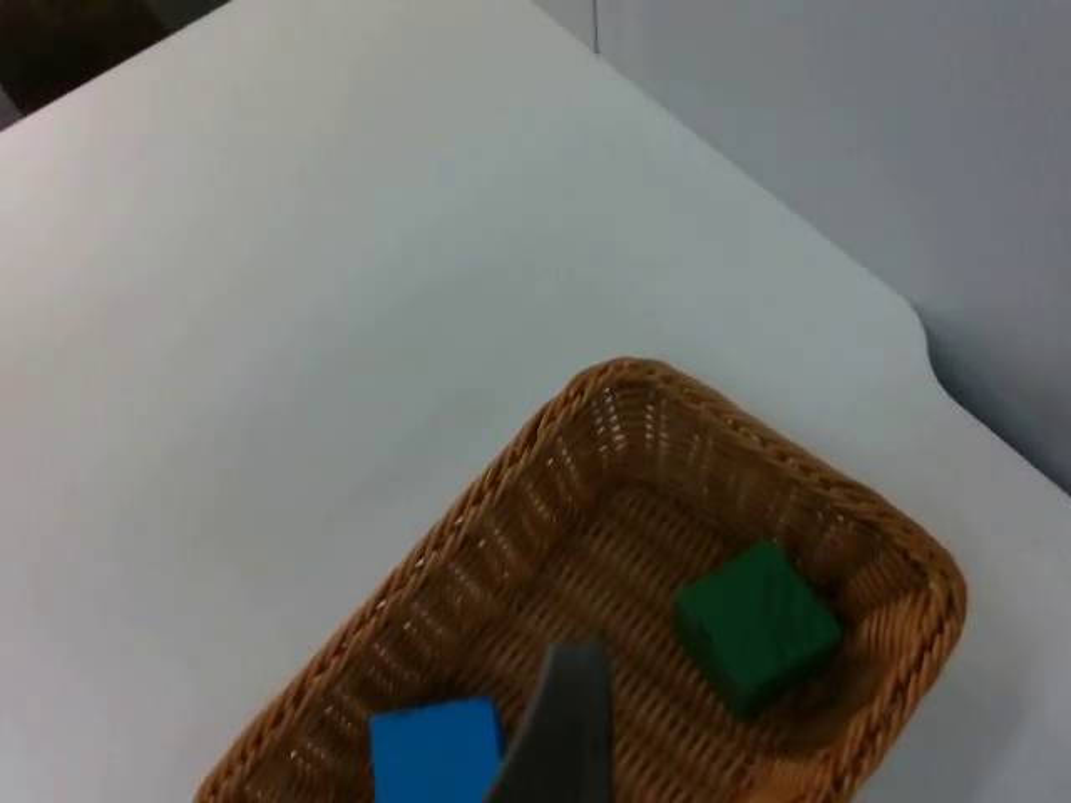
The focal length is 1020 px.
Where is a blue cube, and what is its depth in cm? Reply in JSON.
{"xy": [437, 750], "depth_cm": 39.9}
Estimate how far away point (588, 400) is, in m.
0.467
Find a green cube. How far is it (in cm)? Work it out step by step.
Position in the image: (757, 624)
Opposite edges: (698, 668), (809, 584)
Span in pixels = √((809 - 698)² + (668 - 584)²) = 139 px
Real span ≈ 6.1 cm
Distance = focal length × real span / span in pixels = 1020 × 6.1 / 139 = 44.8 cm
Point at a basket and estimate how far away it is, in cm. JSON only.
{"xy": [504, 485], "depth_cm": 45.0}
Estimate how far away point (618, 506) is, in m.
0.497
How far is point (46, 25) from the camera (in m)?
1.430
